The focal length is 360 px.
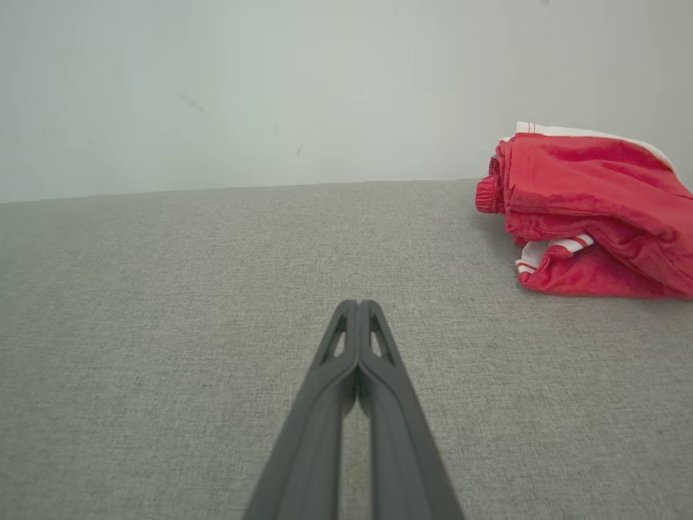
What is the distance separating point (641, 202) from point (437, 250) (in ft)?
0.445

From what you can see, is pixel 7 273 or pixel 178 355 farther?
pixel 7 273

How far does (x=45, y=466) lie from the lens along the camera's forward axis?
156mm

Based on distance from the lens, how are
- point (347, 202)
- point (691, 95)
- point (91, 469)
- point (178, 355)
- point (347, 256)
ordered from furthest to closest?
point (691, 95) > point (347, 202) > point (347, 256) > point (178, 355) > point (91, 469)

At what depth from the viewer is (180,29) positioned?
1.768 ft

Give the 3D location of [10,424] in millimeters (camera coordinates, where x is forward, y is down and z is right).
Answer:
(172, 84, -173)

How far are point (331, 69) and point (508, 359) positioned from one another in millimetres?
518

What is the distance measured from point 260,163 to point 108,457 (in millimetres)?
543

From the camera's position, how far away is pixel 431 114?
579mm

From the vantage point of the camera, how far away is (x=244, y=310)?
0.226 m

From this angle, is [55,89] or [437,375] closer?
[437,375]

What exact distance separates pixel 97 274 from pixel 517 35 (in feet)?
1.997

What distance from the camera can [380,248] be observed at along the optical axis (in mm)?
282

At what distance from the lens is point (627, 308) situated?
212 millimetres

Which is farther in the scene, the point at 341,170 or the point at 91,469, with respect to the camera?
the point at 341,170

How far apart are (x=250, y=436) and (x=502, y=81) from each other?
60.3 centimetres

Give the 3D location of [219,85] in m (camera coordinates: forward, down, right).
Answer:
(0.575, -0.273, -0.201)

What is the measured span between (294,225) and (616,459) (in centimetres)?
27.7

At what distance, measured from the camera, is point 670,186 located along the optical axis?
0.247m

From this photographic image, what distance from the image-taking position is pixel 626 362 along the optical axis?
0.179 metres

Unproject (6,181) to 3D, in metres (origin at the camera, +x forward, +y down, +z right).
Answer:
(0.670, -0.148, -0.642)

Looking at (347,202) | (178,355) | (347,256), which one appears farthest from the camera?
(347,202)

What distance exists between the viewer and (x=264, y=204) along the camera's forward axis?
0.382 m
